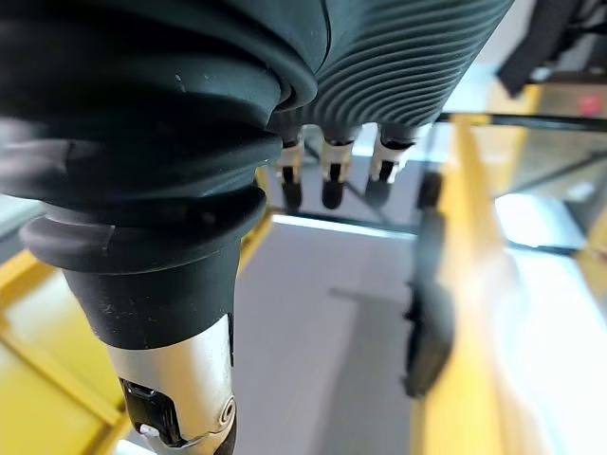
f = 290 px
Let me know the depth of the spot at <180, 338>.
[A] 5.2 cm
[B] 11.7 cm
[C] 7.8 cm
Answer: C
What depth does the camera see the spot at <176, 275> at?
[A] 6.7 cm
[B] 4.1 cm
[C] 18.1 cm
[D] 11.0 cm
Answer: A
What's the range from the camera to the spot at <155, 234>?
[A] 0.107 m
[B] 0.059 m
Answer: B
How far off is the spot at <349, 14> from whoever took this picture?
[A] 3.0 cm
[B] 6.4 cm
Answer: B
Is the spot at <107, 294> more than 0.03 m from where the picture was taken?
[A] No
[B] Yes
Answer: B
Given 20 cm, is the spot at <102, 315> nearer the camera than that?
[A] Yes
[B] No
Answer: A
